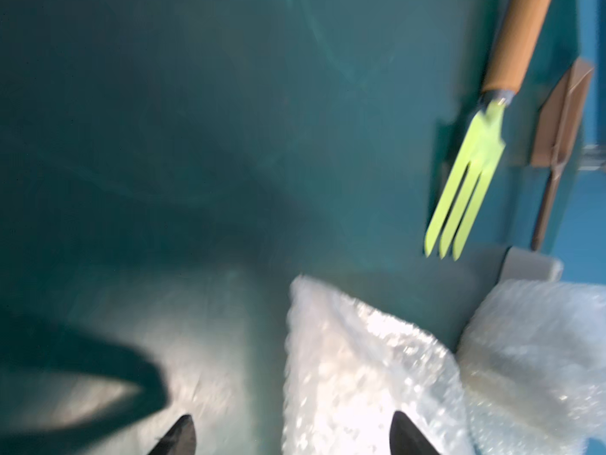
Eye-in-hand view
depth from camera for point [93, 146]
The depth is 7.0 centimeters.
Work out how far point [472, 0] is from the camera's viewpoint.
17.0 centimeters, roughly.
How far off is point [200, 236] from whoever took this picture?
Close to 9.2 centimeters.
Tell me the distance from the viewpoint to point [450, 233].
Approximately 21.3 centimeters.
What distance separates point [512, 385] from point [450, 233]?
Best guess: 13.5 centimeters.
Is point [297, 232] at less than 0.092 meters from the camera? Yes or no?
No.
